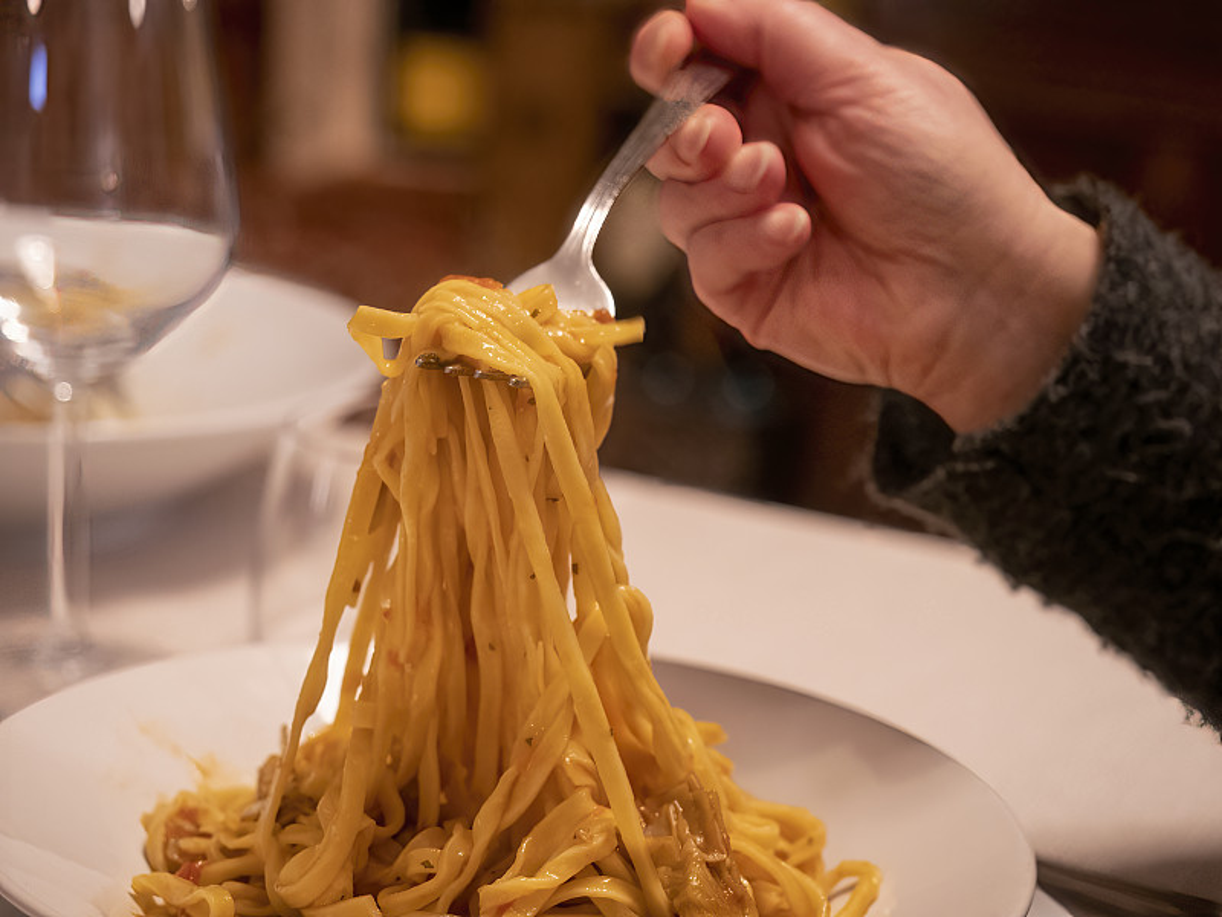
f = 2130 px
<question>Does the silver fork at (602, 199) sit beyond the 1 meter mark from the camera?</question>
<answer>No</answer>
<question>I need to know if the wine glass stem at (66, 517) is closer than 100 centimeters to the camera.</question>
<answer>Yes</answer>
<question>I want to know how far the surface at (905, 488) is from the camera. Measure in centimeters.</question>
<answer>72.4 centimeters.</answer>
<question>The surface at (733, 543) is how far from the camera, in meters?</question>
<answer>Estimated at 0.894 meters.</answer>
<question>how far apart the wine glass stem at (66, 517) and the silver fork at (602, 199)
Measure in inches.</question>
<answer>It's about 8.6 inches.</answer>
